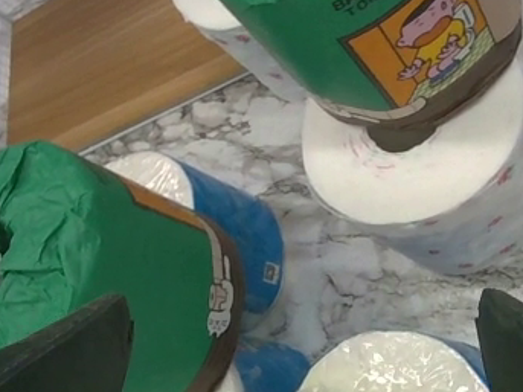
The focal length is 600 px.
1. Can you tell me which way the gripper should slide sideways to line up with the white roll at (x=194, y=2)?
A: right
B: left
B
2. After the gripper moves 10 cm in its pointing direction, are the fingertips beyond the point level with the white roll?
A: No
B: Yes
A
